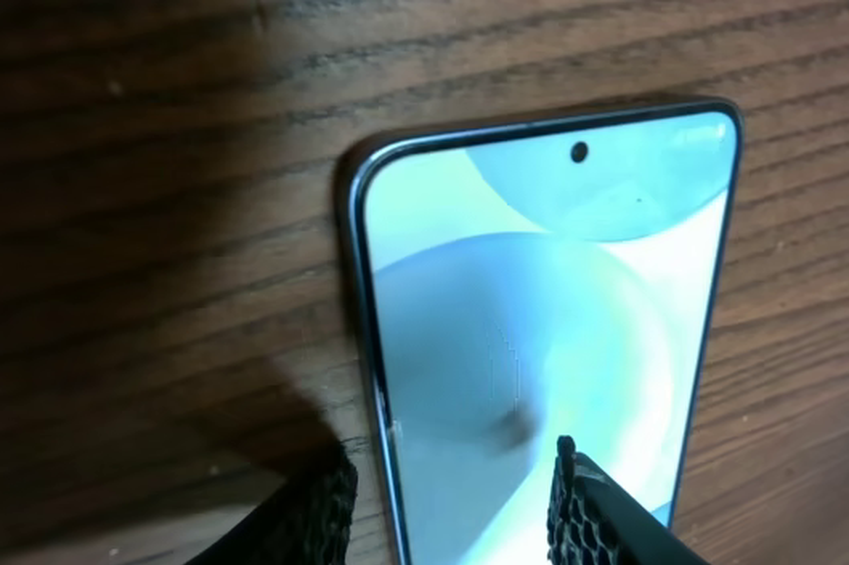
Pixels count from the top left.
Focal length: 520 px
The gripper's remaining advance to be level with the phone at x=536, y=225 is 0.010 m.
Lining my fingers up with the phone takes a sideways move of 0.014 m right.
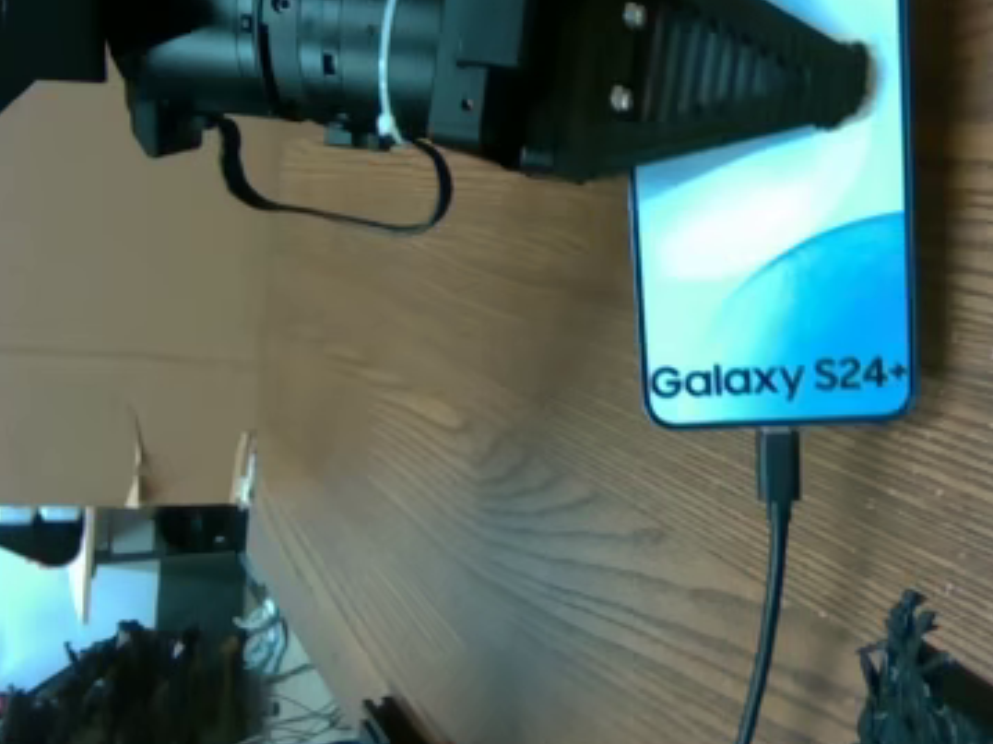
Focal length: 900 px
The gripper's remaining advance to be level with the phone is 0.163 m.
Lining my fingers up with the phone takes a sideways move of 0.061 m right.
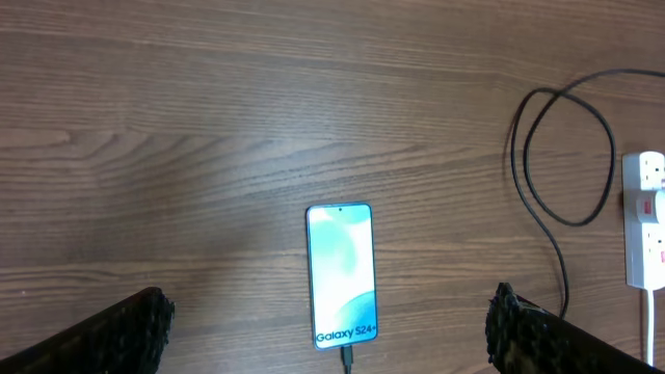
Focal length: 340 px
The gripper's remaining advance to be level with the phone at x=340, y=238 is 0.241 m.
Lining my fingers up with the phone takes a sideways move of 0.008 m right.
